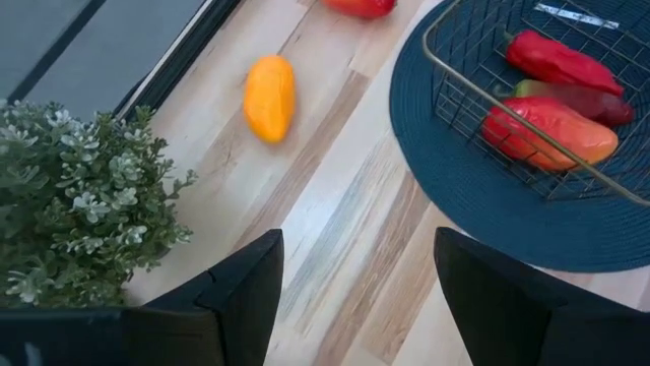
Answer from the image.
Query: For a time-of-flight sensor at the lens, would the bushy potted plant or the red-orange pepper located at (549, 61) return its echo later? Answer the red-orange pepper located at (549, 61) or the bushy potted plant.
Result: The red-orange pepper
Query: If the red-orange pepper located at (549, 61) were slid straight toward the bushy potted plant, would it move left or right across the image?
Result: Left
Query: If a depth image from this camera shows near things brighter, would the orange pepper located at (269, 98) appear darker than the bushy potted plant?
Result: Yes
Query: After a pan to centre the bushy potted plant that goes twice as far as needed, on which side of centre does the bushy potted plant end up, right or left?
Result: Right
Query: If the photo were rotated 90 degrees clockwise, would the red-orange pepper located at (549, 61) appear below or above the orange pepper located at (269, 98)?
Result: Below
